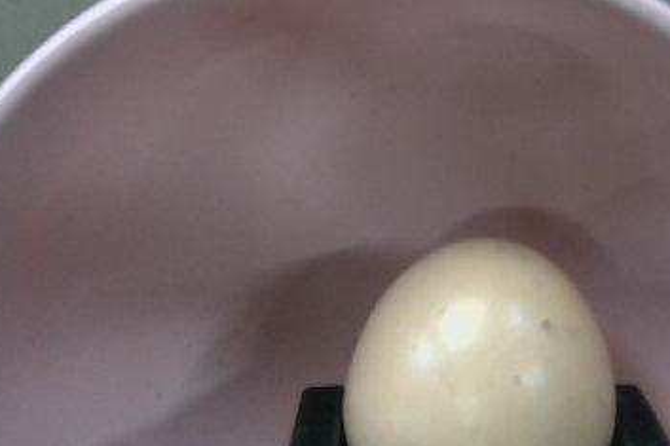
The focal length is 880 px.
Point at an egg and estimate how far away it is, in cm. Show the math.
Pixel: (479, 412)
Edges: (344, 407), (614, 407)
Apparent size = 614 - 344 = 270 px
Physical size: about 4.1 cm
Depth = focal length * physical size / apparent size = 880 * 4.1 / 270 = 13.4 cm
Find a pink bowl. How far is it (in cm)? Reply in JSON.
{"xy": [166, 228], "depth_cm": 16.0}
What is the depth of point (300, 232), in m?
0.166
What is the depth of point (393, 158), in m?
0.162
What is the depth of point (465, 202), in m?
0.163
